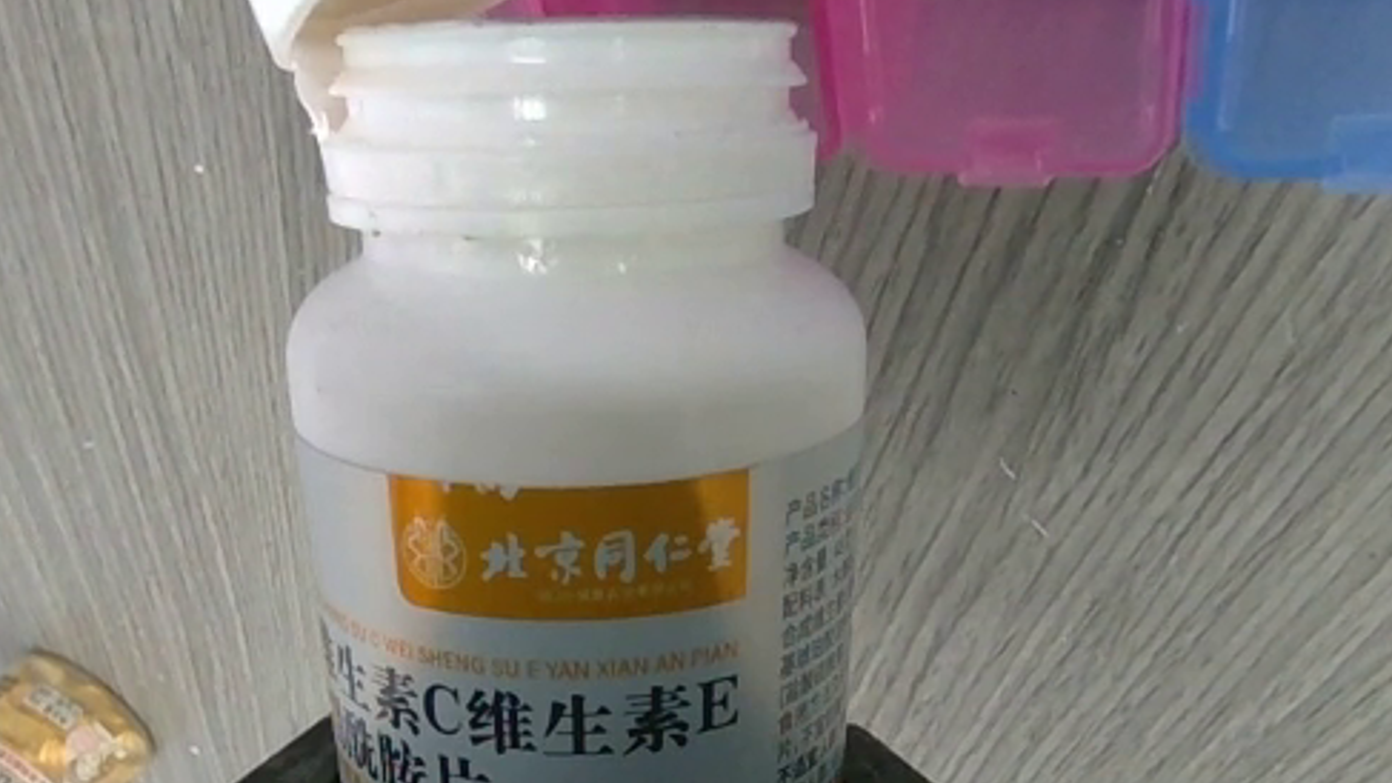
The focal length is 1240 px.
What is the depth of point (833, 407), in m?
0.10
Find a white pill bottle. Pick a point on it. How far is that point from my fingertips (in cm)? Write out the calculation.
Where the fingertips would meet: at (587, 726), depth ≈ 14.9 cm
White pill bottle: at (575, 355), depth ≈ 8.6 cm
Ahead = object depth - fingertip depth = 8.6 - 14.9 = -6.3 cm
Right of the fingertips ≈ 0.1 cm
Down from the fingertips ≈ -3.4 cm
Distance = √(ahead² + right² + down²) = √((-6.3)² + 0.1² + (-3.4)²) = 7.2 cm
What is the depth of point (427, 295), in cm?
8.9
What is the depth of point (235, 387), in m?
0.22
